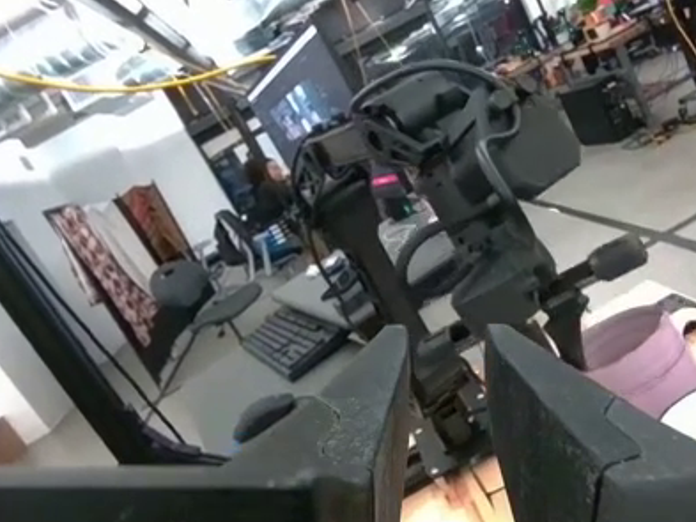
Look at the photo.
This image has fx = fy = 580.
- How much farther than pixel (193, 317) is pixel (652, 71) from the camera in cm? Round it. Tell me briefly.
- Around 107 cm deeper.
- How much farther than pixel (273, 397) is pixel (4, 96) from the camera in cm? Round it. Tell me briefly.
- Around 364 cm deeper.
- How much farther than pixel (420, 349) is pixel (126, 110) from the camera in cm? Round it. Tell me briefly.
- Around 466 cm deeper.
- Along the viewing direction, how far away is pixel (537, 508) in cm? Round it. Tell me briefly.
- Around 8 cm.
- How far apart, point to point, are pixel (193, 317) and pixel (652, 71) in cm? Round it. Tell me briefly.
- About 425 cm.
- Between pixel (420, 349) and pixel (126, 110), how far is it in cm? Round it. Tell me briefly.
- Just about 531 cm.
